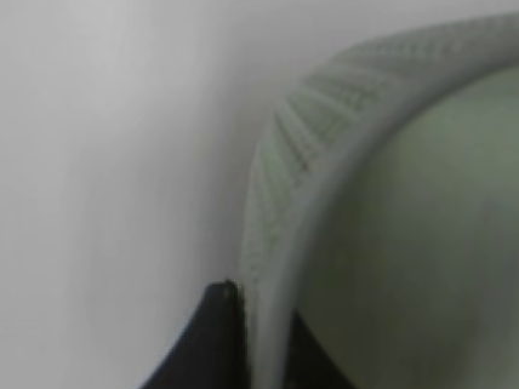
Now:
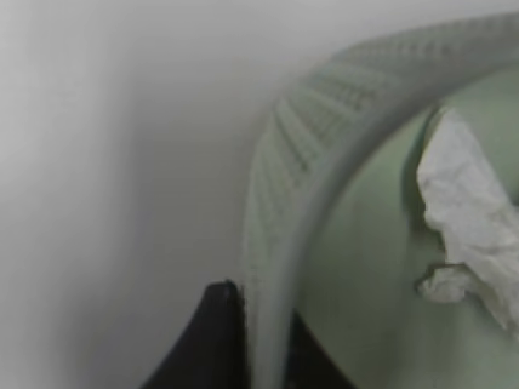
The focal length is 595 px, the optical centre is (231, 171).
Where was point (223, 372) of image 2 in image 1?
on the gripper
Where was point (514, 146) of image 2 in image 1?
out of view
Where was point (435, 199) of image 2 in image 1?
out of view
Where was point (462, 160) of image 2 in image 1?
out of view
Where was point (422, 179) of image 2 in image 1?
out of view
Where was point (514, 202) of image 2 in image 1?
out of view
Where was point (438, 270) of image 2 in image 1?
out of view
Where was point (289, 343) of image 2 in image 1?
on the gripper
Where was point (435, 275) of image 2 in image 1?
out of view
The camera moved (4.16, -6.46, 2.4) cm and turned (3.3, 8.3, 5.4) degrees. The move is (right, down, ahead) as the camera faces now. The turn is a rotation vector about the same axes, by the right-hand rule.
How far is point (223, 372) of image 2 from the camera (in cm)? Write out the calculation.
Same point in image 1: it moves with the camera, so can't triangulate
Estimated depth: about 8.6 cm
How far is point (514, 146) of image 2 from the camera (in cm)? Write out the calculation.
Same point in image 1: out of view, so can't triangulate
Estimated depth: about 16.9 cm
